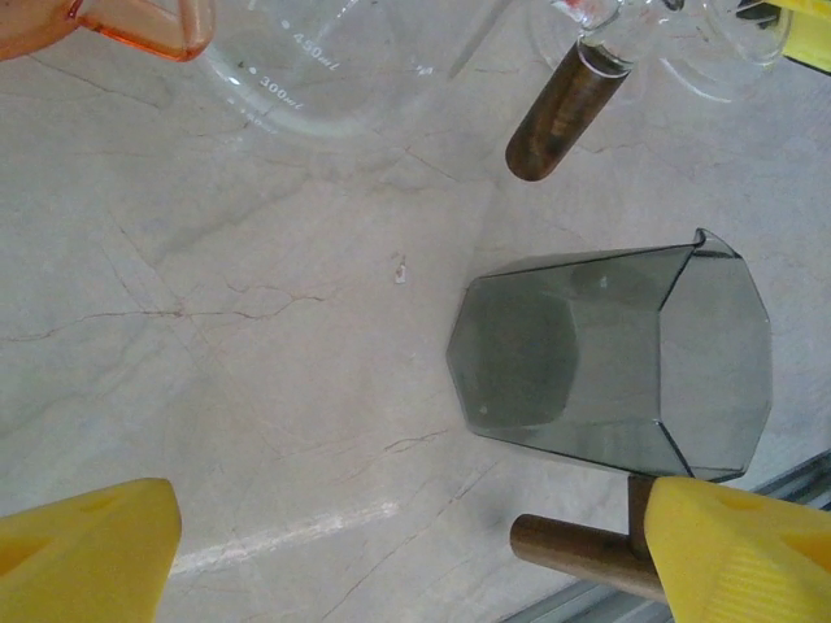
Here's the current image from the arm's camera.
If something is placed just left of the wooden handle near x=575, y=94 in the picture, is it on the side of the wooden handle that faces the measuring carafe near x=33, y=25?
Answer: yes
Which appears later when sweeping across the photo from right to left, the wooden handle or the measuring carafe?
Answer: the measuring carafe
